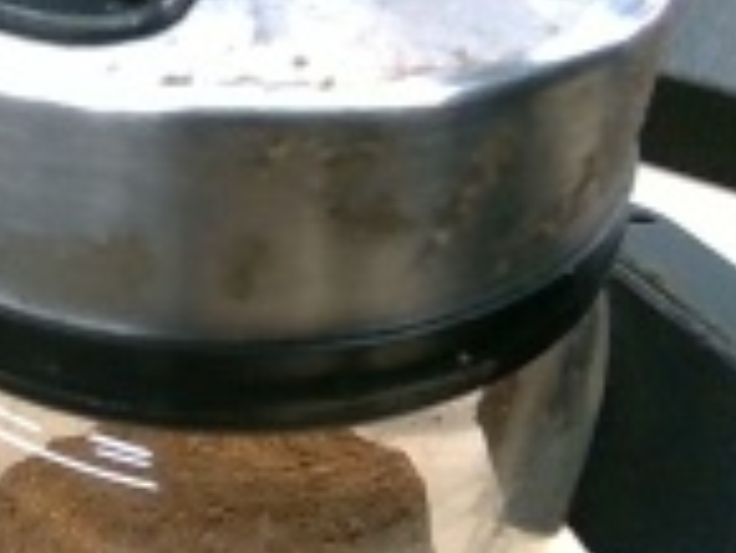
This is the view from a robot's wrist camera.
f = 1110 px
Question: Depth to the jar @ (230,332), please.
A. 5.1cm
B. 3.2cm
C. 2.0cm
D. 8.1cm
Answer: A.

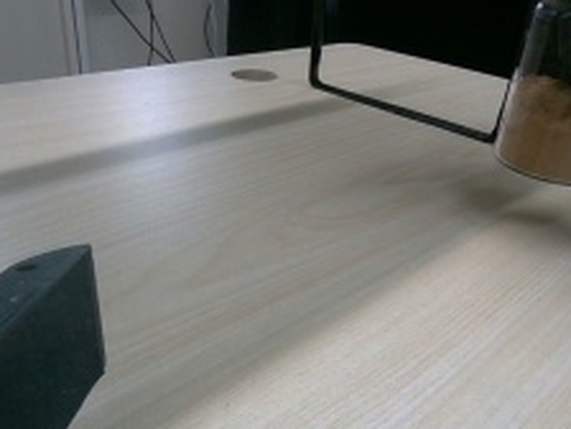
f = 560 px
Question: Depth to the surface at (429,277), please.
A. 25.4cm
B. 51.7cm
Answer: A.

